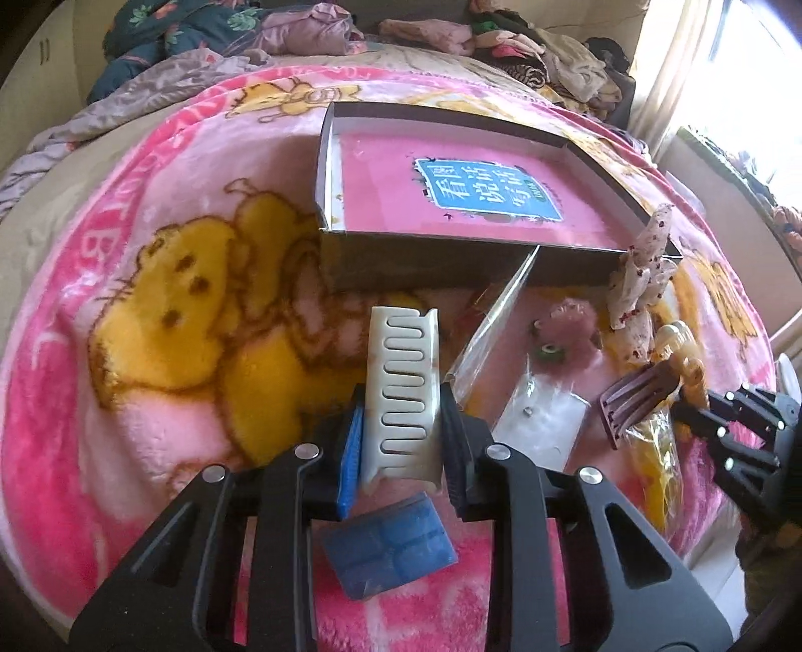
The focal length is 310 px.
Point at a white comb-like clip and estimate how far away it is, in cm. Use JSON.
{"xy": [402, 392], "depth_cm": 10.4}
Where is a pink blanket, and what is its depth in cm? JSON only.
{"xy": [179, 327], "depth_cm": 12.7}
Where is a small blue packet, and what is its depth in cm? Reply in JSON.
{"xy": [380, 551], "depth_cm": 8.2}
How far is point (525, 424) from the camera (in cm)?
12.6
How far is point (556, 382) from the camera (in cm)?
13.9
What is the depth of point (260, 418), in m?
0.12
